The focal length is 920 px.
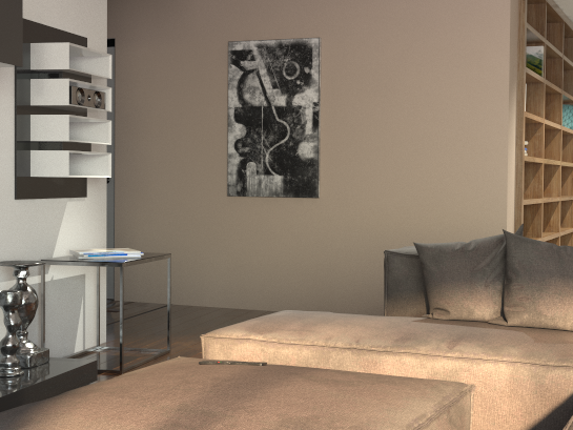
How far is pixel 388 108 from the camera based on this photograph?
6533mm

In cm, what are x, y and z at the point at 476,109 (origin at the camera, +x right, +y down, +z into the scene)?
(131, -72, 625)

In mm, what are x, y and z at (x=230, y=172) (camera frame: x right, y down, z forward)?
(-413, -318, 7071)

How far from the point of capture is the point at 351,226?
6.69 m

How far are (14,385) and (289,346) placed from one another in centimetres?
129

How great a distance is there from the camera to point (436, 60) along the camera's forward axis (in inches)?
251

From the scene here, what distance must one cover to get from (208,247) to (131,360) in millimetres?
2155

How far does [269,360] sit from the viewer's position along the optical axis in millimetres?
3523

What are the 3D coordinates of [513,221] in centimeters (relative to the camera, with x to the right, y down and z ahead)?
(160, 4, 639)

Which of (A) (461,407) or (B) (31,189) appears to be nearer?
(A) (461,407)

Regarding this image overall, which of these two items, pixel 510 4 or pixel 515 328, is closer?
pixel 515 328

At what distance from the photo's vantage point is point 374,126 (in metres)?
6.58

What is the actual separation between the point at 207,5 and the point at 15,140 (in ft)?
9.18

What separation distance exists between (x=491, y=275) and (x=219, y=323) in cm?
304

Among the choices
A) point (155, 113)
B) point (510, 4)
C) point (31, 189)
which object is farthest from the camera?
point (155, 113)

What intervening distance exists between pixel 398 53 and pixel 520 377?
3.79 m

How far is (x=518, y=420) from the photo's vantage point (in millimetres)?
3096

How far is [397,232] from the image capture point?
21.4ft

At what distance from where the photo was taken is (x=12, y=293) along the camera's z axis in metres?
4.19

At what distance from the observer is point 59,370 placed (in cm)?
433

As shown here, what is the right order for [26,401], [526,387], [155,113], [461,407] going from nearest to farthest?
[461,407] < [526,387] < [26,401] < [155,113]

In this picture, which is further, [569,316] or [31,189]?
[31,189]

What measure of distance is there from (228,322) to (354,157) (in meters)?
1.47
